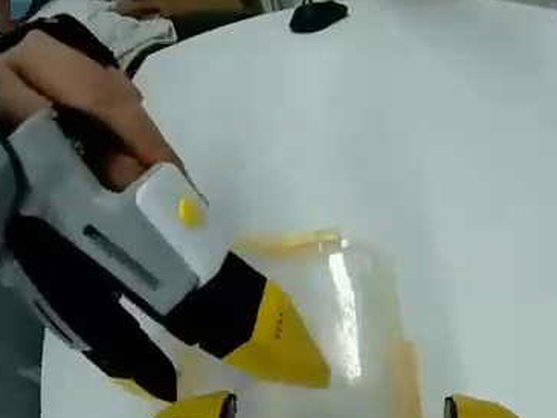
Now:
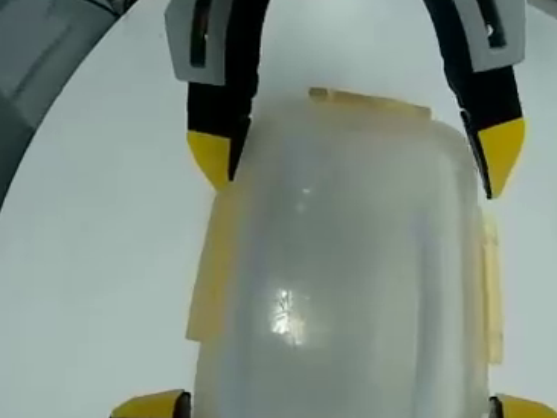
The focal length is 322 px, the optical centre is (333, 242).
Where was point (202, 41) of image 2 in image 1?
moved
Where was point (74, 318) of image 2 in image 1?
out of view
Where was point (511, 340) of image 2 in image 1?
[496, 399]
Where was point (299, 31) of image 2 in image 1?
[248, 131]
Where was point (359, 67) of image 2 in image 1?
[306, 156]
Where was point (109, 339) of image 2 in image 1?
out of view
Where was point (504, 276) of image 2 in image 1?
[480, 338]
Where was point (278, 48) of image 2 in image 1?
[231, 157]
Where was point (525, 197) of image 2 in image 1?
[497, 242]
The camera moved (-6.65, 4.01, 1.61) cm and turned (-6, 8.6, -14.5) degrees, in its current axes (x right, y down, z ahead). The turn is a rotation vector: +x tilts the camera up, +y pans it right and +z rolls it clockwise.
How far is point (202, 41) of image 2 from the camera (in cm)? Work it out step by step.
Match in image 1: it moved, so can't triangulate
Estimated depth: about 9.3 cm
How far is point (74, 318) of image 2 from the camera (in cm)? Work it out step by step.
Match in image 1: out of view, so can't triangulate
Estimated depth: about 15.8 cm
